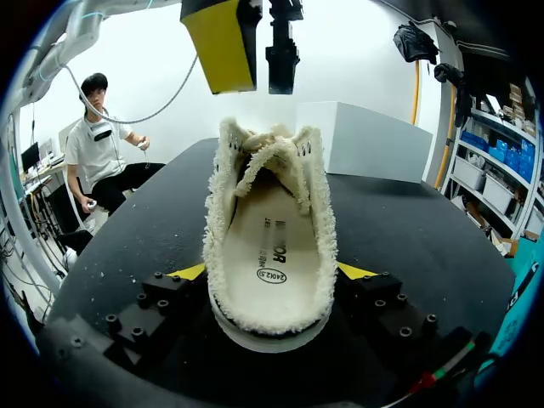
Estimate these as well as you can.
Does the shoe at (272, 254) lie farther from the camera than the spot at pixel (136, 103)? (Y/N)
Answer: N
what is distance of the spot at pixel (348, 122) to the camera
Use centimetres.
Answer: 28.4 cm from the camera.
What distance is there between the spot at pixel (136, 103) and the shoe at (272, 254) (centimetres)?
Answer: Somewhere around 168.5 cm.
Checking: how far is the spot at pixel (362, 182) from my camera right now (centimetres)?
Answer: 31.0 cm or so.
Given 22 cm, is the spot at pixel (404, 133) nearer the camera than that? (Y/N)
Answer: N
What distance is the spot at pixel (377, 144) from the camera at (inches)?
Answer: 12.0 in.
